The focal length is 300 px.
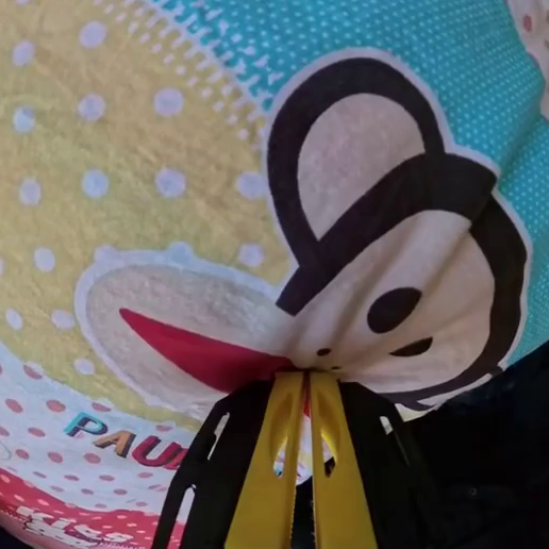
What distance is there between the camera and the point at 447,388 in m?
0.177

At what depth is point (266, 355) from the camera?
0.147 metres

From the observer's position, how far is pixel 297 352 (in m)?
0.151

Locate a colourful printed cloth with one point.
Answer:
(143, 120)

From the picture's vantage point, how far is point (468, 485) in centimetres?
33.2

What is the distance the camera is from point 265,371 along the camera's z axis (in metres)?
0.152

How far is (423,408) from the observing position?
0.190m

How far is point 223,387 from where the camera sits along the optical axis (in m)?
0.151

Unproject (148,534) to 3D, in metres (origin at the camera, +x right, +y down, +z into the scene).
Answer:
(-0.157, 0.274, 0.235)

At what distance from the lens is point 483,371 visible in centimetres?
16.9
